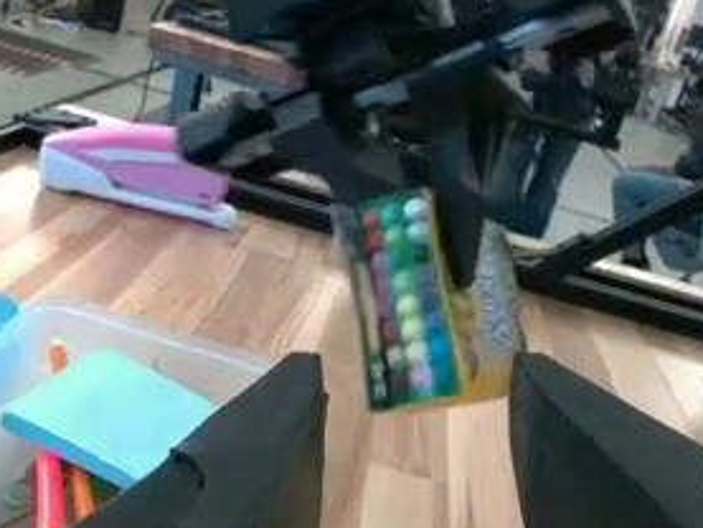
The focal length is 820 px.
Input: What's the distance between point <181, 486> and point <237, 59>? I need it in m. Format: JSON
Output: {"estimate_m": 1.736}
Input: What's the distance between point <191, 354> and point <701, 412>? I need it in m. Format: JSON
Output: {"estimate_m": 0.382}
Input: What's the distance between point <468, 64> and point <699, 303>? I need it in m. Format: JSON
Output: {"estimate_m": 0.577}
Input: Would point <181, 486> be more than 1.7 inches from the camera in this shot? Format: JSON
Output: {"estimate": true}
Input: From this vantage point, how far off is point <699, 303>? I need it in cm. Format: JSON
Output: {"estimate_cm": 78.6}
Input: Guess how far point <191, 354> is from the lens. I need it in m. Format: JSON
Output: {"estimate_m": 0.444}
